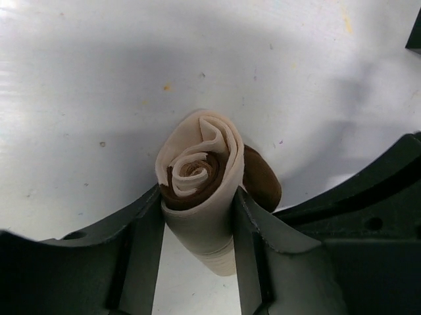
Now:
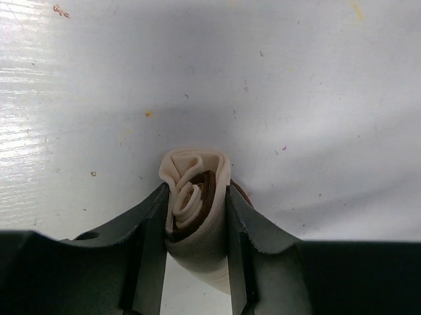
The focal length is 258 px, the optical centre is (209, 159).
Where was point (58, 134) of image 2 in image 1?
[73, 94]
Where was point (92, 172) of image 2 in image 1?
[101, 143]
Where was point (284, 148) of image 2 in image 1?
[281, 142]
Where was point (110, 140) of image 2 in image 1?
[126, 110]
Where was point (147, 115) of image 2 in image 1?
[164, 88]
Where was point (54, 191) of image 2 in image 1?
[57, 159]
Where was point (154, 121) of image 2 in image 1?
[170, 96]
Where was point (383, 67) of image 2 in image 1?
[362, 78]
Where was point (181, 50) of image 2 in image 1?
[205, 30]
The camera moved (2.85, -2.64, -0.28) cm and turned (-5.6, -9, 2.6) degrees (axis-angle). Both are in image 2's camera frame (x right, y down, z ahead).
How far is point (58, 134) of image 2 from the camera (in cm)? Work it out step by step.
Same point in image 1: (73, 94)
Lens distortion: small
With the camera's turn undone = (73, 94) rotated by (5.6, 9, -2.6) degrees = (115, 77)
Shift in x = 115 − 58 = 57 px
Pixels from centre = 115 − 209 = -94 px
Depth = (focal length × move right − pixels from centre × move ahead) ÷ shift = (258 × 2.85 − (-94) × (-0.28)) ÷ 57 = (735.3 − 26.32) ÷ 57 = 708.98 ÷ 57 = 12.4 cm
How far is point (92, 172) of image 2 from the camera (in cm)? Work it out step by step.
Same point in image 1: (101, 143)
Lens distortion: small
With the camera's turn undone = (101, 143) rotated by (5.6, 9, -2.6) degrees = (144, 123)
Shift in x = 144 − 92 = 52 px
Pixels from centre = 144 − 209 = -65 px
Depth = (focal length × move right − pixels from centre × move ahead) ÷ shift = (258 × 2.85 − (-65) × (-0.28)) ÷ 52 = (735.3 − 18.2) ÷ 52 = 717.1 ÷ 52 = 13.8 cm
